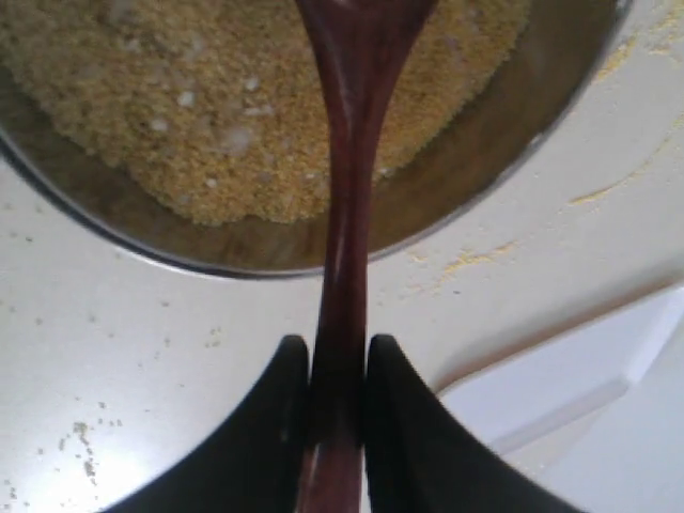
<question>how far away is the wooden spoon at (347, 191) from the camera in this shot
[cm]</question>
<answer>10.9 centimeters</answer>
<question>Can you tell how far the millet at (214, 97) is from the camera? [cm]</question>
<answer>11.8 centimeters</answer>
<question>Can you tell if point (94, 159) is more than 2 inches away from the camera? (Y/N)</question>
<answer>Y</answer>
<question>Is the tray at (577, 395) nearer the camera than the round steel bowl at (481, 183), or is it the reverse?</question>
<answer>the round steel bowl</answer>
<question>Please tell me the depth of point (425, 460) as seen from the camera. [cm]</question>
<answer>7.1 centimeters</answer>
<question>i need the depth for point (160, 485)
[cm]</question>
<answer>6.4 centimeters</answer>
